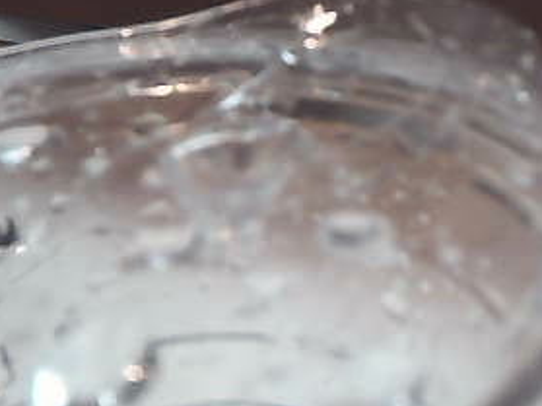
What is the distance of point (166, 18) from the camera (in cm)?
38.7

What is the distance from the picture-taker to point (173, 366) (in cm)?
33.2

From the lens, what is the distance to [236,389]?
1.045 feet

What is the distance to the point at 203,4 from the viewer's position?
1.225 ft

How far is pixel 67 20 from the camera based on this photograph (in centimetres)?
42.5

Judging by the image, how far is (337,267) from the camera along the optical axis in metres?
0.373

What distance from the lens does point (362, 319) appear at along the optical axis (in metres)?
0.346

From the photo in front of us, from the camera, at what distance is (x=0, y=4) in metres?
0.448

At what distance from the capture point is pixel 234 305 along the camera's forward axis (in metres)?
0.359
